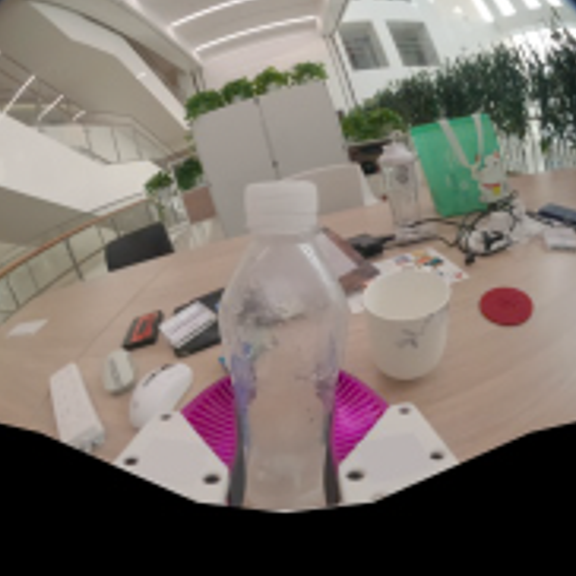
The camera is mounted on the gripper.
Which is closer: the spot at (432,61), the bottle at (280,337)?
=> The bottle at (280,337)
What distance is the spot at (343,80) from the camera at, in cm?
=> 474.1 cm
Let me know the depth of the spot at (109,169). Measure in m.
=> 3.522 m
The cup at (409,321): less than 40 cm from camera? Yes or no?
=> Yes
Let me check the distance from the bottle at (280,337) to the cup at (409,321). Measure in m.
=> 0.163 m
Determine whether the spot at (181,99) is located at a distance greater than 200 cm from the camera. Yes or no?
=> Yes
